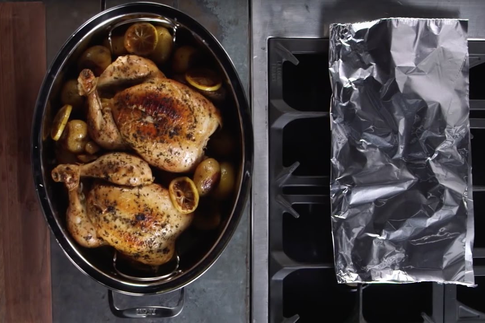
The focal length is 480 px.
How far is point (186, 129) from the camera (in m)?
0.68
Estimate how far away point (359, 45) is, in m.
0.77
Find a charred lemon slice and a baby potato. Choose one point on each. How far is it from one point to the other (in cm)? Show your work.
Charred lemon slice: pixel (203, 79), depth ≈ 70.6 cm
Baby potato: pixel (207, 176), depth ≈ 69.8 cm
Difference in the image plane ≈ 14.1 cm
Depth difference = 70.6 − 69.8 = 0.8 cm
Distance = √(difference in the image plane² + depth difference²) = √(14.1² + 0.8²) = 14.1 cm
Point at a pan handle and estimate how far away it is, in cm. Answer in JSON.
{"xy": [146, 309], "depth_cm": 78.2}
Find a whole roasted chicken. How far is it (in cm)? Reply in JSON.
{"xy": [148, 114], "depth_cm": 67.3}
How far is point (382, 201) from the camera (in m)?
0.78
